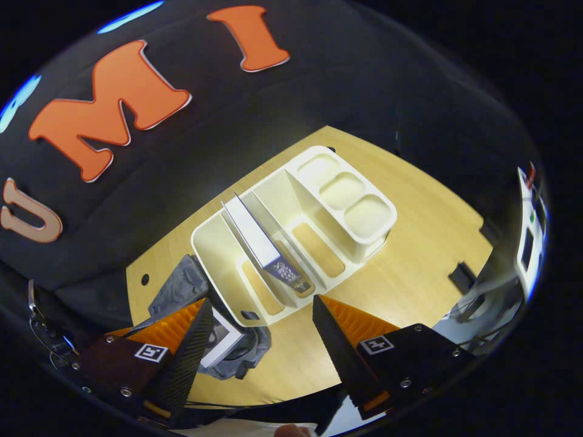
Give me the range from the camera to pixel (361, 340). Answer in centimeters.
approx. 7.9 cm
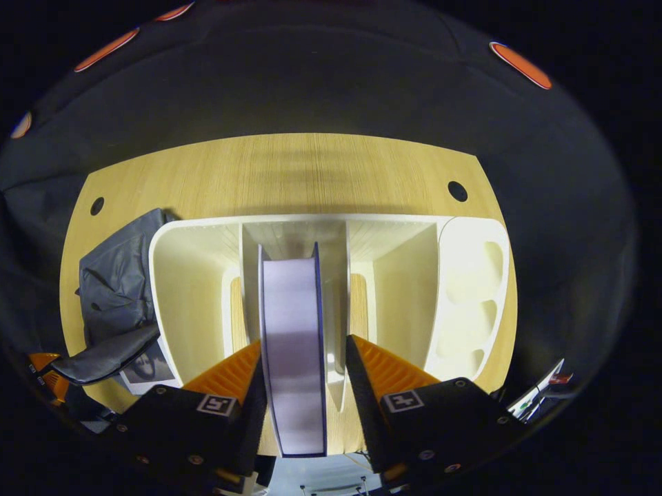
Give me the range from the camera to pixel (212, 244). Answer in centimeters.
approx. 20.2 cm
